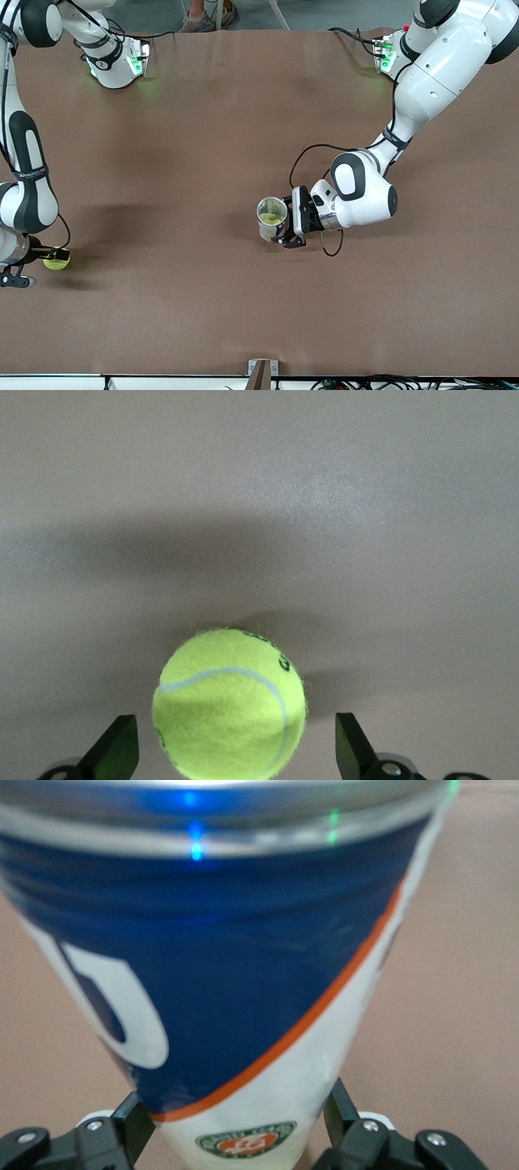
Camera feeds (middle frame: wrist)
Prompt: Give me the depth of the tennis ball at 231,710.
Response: 0.132 metres

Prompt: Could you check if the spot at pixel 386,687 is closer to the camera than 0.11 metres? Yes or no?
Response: no

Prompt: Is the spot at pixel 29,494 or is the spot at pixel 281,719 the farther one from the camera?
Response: the spot at pixel 29,494

